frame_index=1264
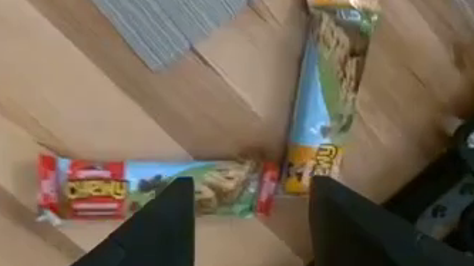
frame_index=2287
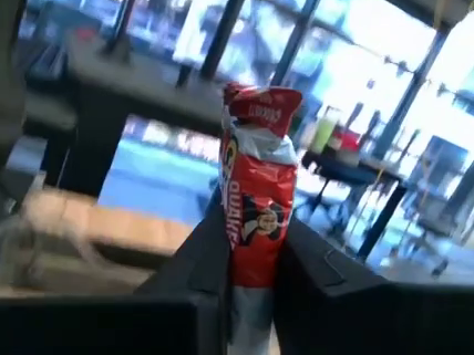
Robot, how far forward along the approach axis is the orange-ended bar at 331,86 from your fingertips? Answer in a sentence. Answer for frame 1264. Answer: The fingertips would draw even with the orange-ended bar at 331,86 after a forward move of 160 mm.
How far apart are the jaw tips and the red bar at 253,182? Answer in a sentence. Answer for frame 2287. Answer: Distance from the claw tips to the red bar at 253,182 is estimated at 31 mm.
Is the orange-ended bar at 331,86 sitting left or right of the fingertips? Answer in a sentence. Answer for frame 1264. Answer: Relative to my fingers, the orange-ended bar at 331,86 is on my right.
